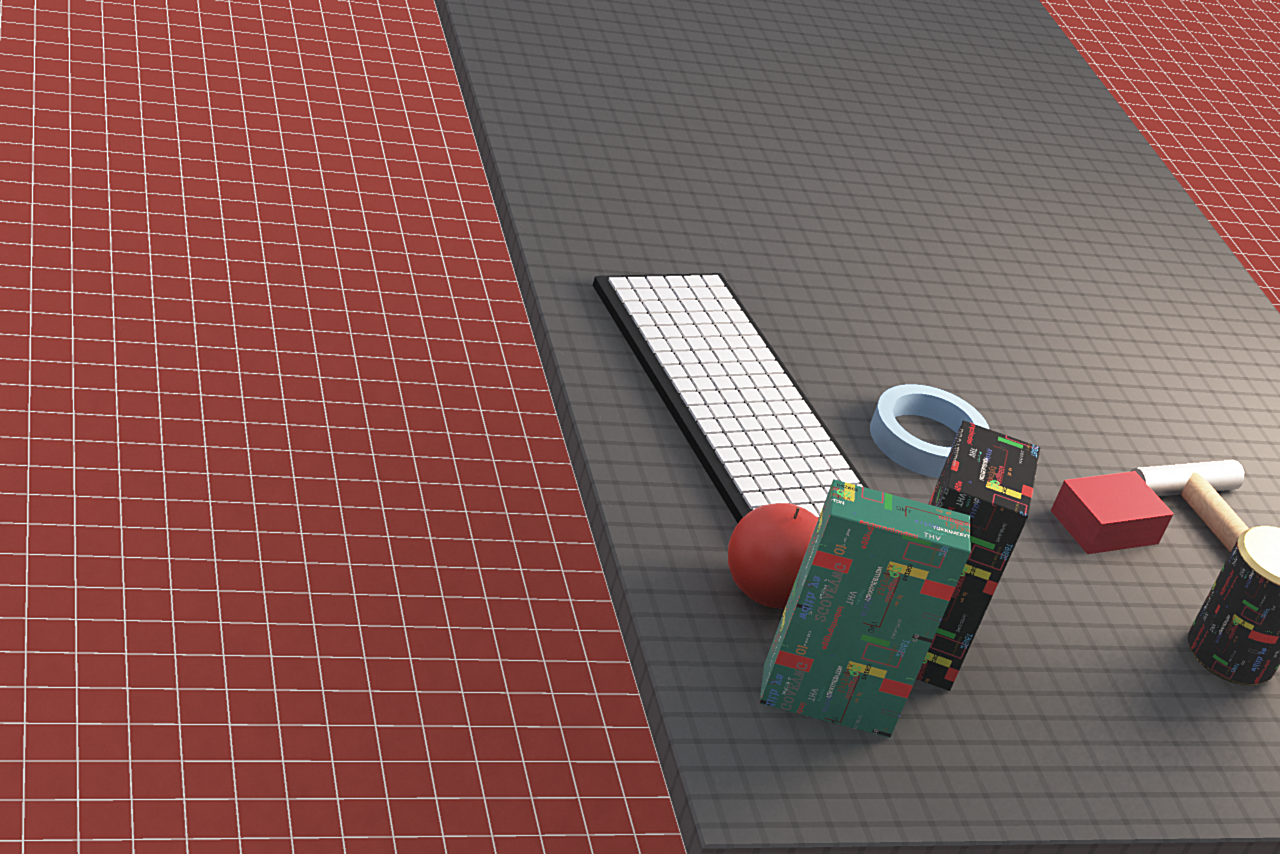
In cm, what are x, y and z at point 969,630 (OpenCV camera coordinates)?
(24.3, 15.0, 152.9)

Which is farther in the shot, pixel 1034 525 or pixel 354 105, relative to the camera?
pixel 354 105

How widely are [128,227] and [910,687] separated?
2.082 metres

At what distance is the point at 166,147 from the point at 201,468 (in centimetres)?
83.8

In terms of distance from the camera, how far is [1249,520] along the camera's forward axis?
6.052 feet

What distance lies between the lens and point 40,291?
10.024 ft

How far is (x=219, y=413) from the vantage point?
2.927 meters

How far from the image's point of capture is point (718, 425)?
5.706 ft

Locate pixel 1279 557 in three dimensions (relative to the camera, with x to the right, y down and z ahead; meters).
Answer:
(0.496, 0.101, 1.612)

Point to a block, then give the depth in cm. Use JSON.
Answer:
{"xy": [1111, 512], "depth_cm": 174.3}

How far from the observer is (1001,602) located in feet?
5.467

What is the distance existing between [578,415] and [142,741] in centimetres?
93.8

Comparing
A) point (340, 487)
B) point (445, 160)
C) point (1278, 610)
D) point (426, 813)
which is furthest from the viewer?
point (445, 160)

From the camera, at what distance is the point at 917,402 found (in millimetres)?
1844

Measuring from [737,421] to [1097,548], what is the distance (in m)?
0.321

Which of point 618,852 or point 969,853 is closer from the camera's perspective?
point 969,853

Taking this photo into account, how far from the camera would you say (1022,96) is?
2.447 meters

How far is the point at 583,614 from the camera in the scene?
109.06 inches
